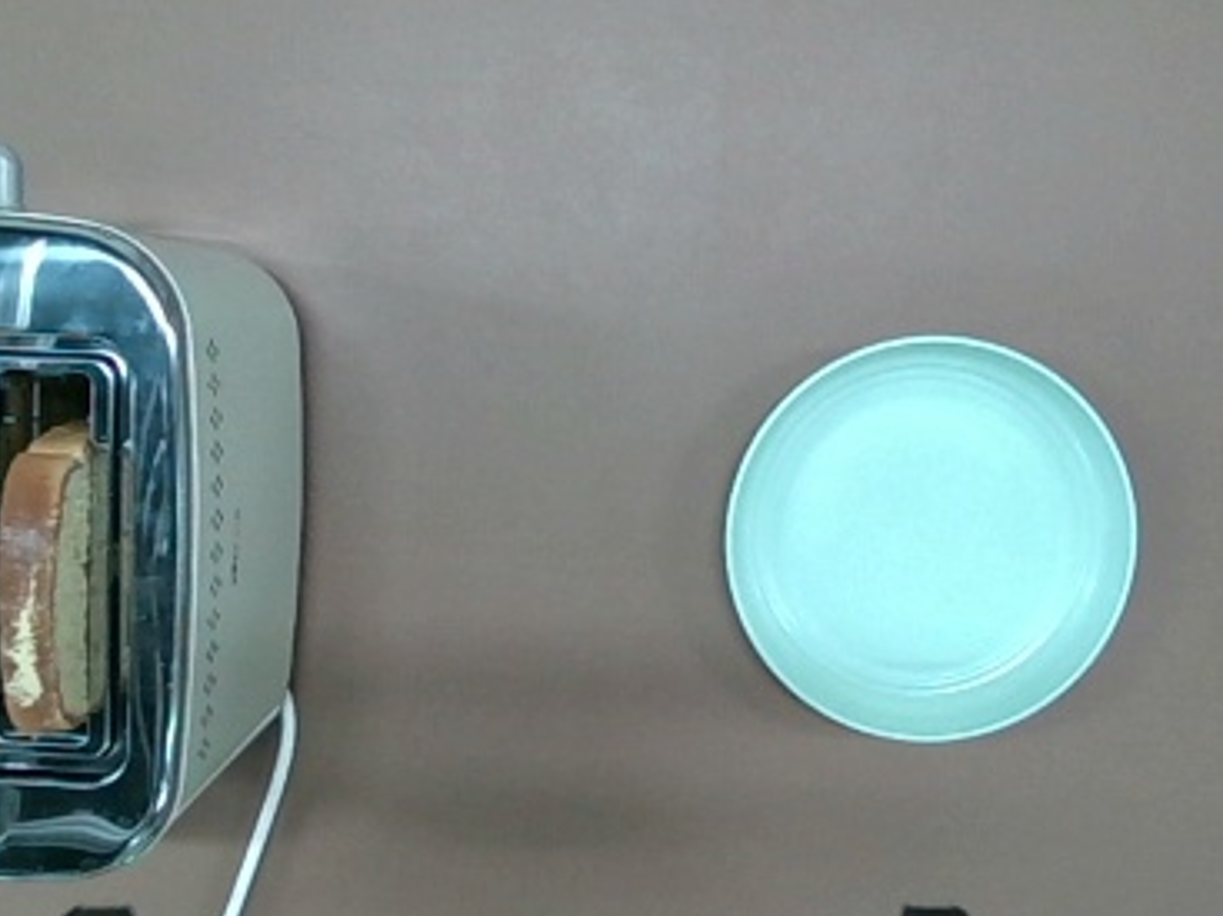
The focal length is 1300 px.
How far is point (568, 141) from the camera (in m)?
0.633
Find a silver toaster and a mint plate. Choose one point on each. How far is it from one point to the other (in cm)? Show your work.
Silver toaster: pixel (231, 531), depth ≈ 52.5 cm
Mint plate: pixel (928, 537), depth ≈ 64.0 cm
Offset across the image ≈ 31.2 cm
Depth offset = 64.0 − 52.5 = 11.5 cm
Total distance = √(offset across the image² + depth offset²) = √(31.2² + 11.5²) = 33.3 cm
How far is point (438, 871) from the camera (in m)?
0.667
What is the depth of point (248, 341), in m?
0.551
